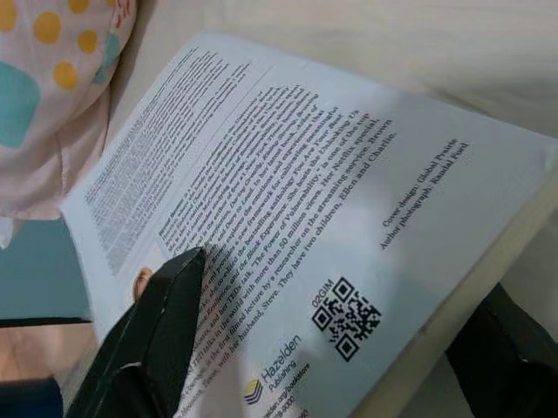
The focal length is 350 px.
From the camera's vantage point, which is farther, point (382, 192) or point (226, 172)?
point (226, 172)

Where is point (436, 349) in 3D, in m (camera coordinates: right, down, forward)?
(0.033, 0.030, 0.073)

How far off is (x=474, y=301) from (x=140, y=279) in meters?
0.107

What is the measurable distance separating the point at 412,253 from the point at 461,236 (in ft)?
0.034

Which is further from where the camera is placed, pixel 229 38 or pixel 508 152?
pixel 229 38

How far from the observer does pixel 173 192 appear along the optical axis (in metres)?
0.136

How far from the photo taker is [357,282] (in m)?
0.081

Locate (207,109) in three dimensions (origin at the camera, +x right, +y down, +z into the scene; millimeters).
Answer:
(-28, -39, 143)

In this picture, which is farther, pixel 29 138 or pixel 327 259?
pixel 29 138

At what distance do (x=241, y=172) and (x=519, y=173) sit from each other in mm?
76

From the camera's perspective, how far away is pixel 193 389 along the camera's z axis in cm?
10.1

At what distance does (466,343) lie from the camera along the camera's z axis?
7.4 cm

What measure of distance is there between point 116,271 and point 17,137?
0.465ft

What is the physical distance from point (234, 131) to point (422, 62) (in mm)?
66

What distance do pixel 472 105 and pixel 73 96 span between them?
0.237 meters

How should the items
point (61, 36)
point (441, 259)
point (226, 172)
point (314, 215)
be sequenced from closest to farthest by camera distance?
point (441, 259) → point (314, 215) → point (226, 172) → point (61, 36)

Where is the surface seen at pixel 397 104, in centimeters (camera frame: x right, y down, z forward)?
(3.2, -2.7, 9.5)

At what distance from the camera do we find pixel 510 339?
0.066 metres

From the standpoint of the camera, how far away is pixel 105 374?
6.5 cm

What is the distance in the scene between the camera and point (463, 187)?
0.076 meters

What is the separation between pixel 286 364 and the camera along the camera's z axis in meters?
0.087

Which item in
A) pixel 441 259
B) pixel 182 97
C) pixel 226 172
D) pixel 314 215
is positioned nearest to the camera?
pixel 441 259

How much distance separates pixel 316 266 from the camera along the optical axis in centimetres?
8.9
